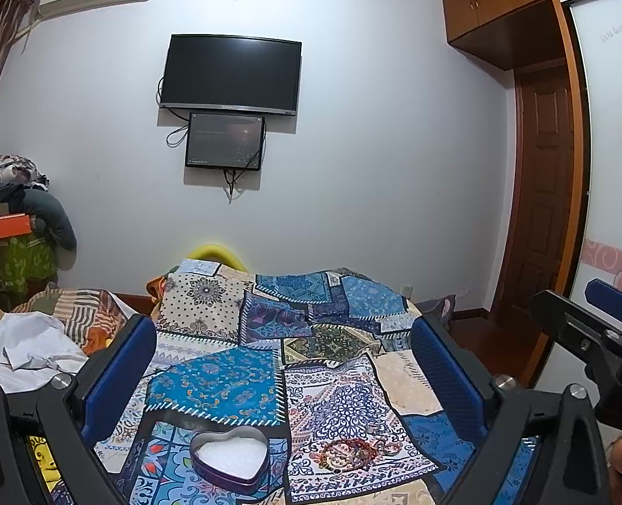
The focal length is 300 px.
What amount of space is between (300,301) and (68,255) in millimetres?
1493

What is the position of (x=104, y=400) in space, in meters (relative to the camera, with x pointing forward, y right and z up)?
(0.065, -0.057, -0.044)

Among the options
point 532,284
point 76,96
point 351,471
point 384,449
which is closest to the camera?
point 351,471

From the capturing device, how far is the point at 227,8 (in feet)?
4.205

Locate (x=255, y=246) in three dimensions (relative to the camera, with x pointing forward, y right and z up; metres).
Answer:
(1.677, -0.311, 0.035)

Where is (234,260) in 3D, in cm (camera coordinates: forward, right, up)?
(165.1, -42.4, -4.6)

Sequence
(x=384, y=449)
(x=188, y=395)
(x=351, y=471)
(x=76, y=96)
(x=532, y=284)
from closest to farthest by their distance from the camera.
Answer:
(x=351, y=471), (x=384, y=449), (x=188, y=395), (x=76, y=96), (x=532, y=284)

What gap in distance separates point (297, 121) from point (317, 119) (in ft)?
0.382

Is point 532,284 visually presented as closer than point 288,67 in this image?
No

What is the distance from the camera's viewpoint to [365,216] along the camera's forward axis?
5.851 ft

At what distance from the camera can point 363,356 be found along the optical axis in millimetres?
554

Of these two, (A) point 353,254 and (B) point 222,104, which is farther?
(A) point 353,254

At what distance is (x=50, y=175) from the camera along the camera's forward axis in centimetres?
126.1

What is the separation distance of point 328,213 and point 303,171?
27.8 centimetres

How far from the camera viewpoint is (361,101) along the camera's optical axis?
1.605 m

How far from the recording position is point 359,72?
1558mm

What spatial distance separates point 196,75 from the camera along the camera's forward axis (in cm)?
130.1

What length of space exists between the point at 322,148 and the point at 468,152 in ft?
3.566

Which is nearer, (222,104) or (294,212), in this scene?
(222,104)

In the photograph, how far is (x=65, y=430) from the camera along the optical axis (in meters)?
0.043

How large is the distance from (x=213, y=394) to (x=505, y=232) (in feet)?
7.695

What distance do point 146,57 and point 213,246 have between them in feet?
3.867

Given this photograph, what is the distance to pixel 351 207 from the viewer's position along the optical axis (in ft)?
5.733
